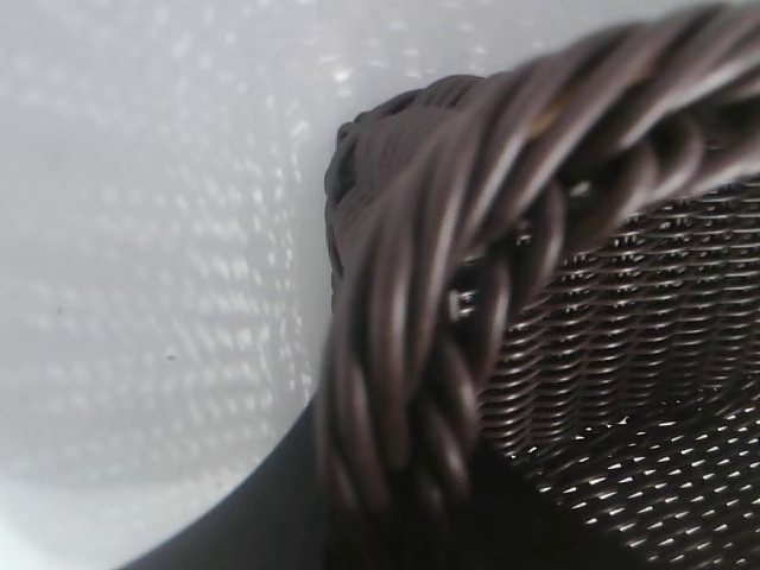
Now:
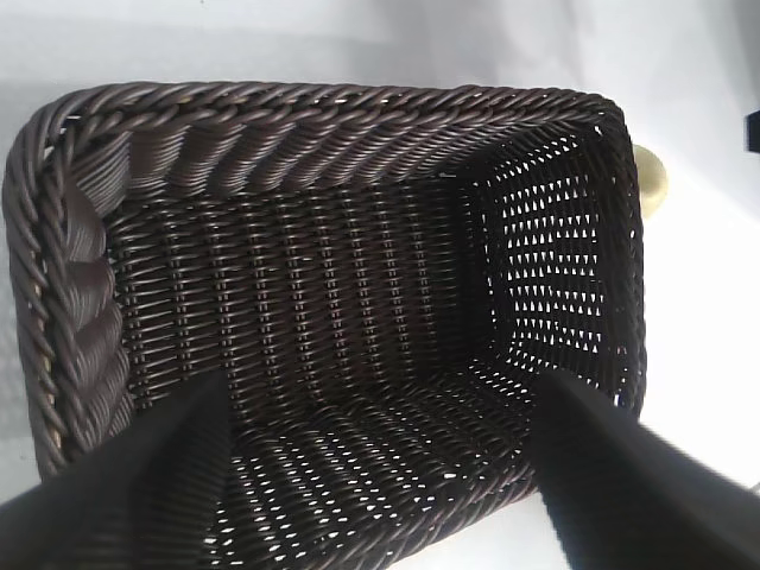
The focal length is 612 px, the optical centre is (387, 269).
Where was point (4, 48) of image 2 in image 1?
out of view
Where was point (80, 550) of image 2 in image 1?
on the gripper
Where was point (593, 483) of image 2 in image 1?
on the gripper
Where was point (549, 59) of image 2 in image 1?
out of view
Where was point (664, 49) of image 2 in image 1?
out of view
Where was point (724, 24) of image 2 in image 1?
out of view
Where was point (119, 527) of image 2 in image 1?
on the gripper
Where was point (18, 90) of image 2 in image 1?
out of view
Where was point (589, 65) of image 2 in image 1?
out of view
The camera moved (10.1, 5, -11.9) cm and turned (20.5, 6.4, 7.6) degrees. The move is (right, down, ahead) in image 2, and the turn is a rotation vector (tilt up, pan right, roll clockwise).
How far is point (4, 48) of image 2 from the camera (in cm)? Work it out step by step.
Same point in image 1: out of view, so can't triangulate
Depth ≈ 26.5 cm
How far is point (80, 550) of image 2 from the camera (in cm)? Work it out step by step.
Same point in image 1: it moves with the camera, so can't triangulate
Depth ≈ 6.2 cm
